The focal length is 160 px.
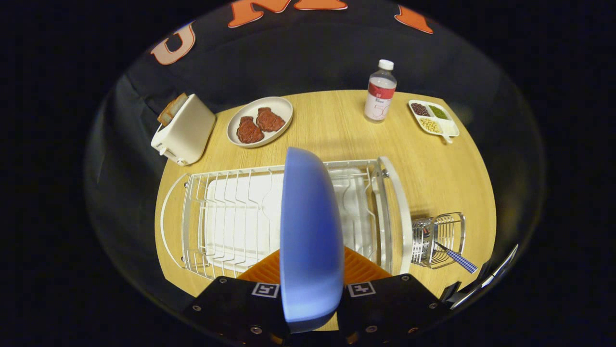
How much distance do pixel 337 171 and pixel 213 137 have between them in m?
0.396

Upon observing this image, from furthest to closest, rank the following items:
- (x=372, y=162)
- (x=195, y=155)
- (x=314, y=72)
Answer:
1. (x=314, y=72)
2. (x=195, y=155)
3. (x=372, y=162)

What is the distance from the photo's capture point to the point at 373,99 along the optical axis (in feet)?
0.905

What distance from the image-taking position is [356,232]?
0.260 meters

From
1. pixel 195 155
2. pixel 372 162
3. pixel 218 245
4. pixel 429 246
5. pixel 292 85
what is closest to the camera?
pixel 429 246

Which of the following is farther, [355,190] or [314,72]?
[314,72]

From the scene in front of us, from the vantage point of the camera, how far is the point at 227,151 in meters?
0.376

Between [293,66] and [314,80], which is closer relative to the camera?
[293,66]

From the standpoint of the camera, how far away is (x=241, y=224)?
291 millimetres

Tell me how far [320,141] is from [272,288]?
0.336 meters

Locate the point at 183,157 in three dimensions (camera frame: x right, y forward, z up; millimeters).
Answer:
(-350, 318, 70)

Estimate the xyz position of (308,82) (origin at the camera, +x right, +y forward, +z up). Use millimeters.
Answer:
(-13, 441, 378)

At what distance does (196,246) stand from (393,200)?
0.477m

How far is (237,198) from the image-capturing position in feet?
1.028

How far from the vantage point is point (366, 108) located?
1.047 feet

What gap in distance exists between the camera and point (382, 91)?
0.803ft

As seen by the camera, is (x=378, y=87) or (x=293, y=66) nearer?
(x=378, y=87)

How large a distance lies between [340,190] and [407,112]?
33.1 cm

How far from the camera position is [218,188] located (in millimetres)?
327

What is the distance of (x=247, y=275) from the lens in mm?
81

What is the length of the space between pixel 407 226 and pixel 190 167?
1.761 ft

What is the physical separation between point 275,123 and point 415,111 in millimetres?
390

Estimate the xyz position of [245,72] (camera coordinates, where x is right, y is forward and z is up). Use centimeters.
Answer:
(-23.0, 37.8, 41.8)
